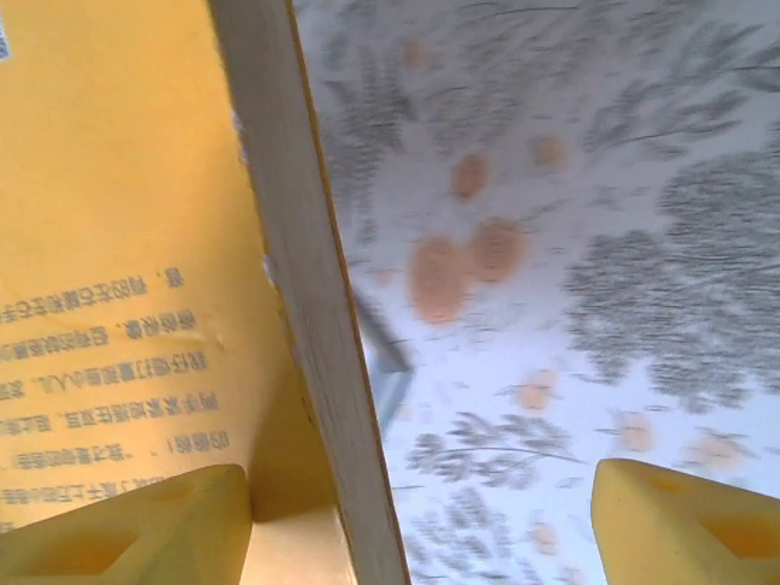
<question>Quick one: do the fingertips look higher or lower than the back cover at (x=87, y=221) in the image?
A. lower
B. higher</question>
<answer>A. lower</answer>
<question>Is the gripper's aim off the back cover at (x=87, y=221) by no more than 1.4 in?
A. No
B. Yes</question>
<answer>A. No</answer>
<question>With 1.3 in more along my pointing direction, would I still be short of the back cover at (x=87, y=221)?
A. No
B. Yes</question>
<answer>A. No</answer>
